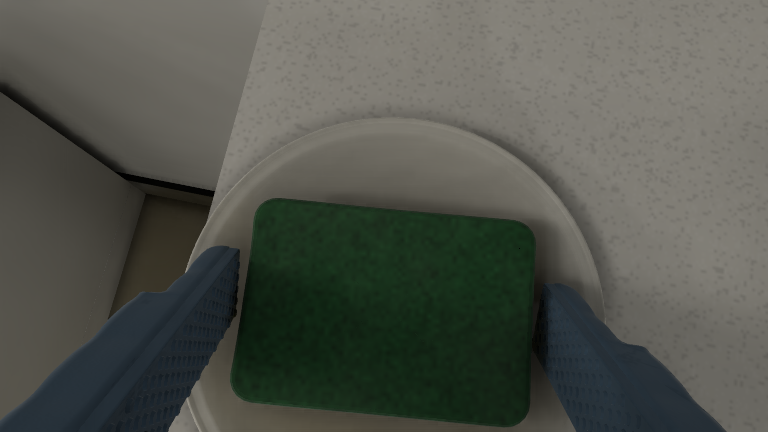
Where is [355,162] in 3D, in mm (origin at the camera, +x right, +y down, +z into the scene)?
(-11, -20, 232)

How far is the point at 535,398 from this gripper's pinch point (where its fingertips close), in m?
0.062

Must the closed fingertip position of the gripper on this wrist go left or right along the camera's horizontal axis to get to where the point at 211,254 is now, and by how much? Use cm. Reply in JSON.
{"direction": "left", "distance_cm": 5.5}

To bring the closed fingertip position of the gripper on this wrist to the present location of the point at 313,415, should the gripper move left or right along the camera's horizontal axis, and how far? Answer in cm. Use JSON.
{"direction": "left", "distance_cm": 2.7}

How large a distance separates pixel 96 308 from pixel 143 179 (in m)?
0.243

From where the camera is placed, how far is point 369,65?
0.847 feet

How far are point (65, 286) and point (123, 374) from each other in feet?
3.174

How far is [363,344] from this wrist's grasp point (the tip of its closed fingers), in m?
0.022

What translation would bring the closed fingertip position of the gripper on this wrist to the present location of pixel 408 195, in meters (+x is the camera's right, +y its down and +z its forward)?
(0.008, -0.036, 0.027)

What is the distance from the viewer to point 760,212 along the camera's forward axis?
0.243 meters

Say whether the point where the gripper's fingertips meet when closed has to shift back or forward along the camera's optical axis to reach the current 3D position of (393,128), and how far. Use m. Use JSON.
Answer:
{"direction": "forward", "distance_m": 0.024}

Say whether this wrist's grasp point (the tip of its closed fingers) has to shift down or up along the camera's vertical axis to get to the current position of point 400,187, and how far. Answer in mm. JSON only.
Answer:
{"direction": "up", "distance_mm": 39}

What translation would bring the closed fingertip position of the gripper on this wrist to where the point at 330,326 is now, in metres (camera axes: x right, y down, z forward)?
(-0.018, 0.007, -0.015)

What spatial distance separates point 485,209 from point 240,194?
9.1cm

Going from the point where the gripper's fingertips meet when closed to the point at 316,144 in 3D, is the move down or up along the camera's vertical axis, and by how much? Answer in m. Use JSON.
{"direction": "up", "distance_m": 0.055}

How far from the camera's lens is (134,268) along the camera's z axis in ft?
3.793

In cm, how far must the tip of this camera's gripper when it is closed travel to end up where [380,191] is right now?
4.6

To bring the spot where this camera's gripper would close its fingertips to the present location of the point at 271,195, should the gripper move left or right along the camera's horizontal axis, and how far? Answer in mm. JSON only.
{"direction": "left", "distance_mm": 43}

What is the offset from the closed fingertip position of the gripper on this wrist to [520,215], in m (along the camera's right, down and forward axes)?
(0.049, -0.028, 0.020)

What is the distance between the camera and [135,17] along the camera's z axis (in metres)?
0.510
